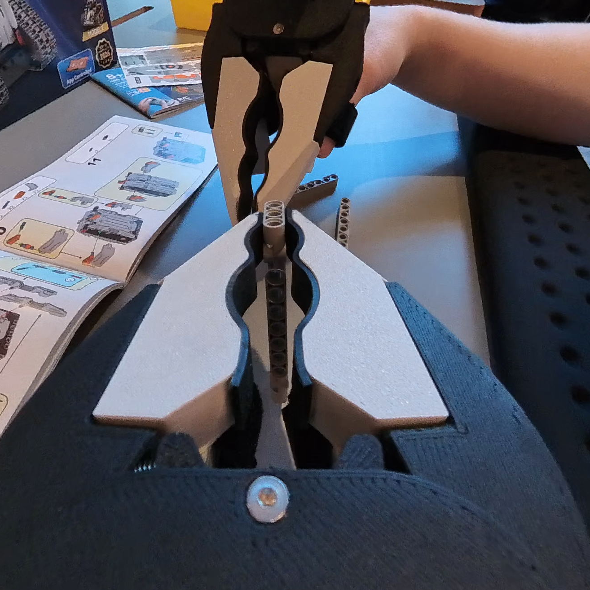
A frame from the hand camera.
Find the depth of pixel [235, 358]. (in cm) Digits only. 7.7
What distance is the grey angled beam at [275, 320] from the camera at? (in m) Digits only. 0.141
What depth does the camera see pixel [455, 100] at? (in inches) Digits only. 11.1
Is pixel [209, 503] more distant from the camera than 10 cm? No.
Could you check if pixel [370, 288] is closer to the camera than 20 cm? Yes.
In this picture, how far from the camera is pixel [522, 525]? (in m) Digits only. 0.057
